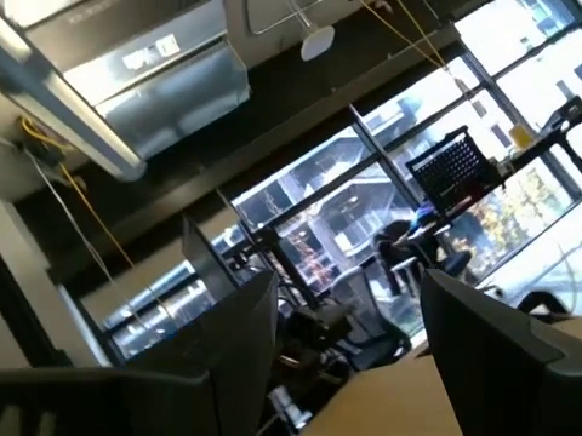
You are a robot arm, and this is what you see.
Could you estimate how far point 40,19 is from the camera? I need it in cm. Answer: Maybe 208.8 cm.
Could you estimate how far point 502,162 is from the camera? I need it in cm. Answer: Maybe 266.4 cm.
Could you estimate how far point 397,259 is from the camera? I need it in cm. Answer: Maybe 364.6 cm.
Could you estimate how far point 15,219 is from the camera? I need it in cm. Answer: Maybe 373.6 cm.
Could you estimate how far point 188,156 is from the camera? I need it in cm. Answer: Maybe 399.5 cm.
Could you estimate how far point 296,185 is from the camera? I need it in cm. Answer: Maybe 418.6 cm.
